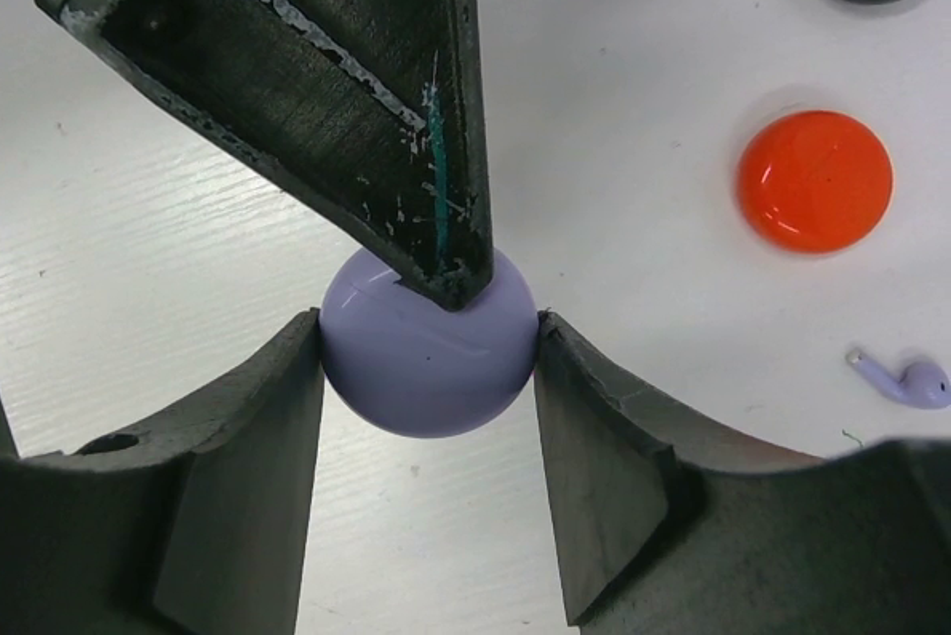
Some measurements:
**Relative to the orange disc, which way, left or right in the camera view, is the gripper's sideways misalignment?**
left

**Is the orange disc closer to the image's left edge than to its right edge?**
no

**In pixel coordinates with the origin at the top-left and y increasing downward, which has the smaller y value: the orange disc or the tiny lilac earbud at x=924, y=387?**
the orange disc

